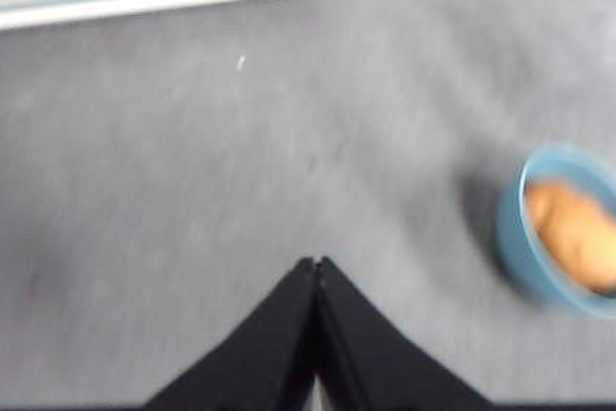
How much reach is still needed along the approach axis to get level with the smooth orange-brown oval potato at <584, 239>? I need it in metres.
0.305

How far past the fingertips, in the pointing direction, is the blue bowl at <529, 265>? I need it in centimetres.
28.6

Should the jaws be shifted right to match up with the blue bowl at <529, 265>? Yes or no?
yes

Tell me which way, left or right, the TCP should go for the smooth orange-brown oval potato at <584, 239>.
right

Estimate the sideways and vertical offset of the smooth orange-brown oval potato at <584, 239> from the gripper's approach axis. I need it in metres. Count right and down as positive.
0.188, 0.151

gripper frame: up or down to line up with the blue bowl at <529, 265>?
down

